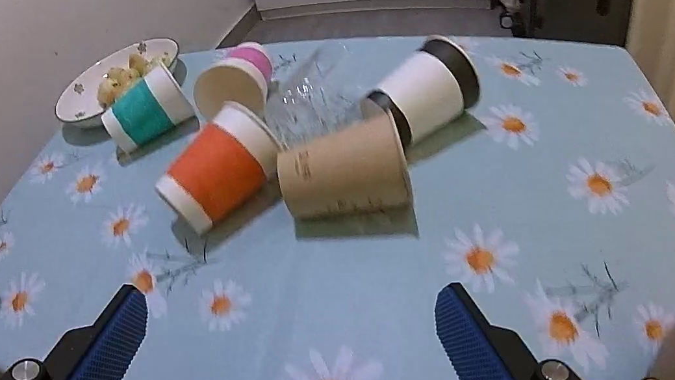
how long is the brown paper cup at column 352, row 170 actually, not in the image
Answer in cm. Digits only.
8.7

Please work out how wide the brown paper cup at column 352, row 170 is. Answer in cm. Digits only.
5.7

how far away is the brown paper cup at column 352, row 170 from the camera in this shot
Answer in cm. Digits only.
26.3

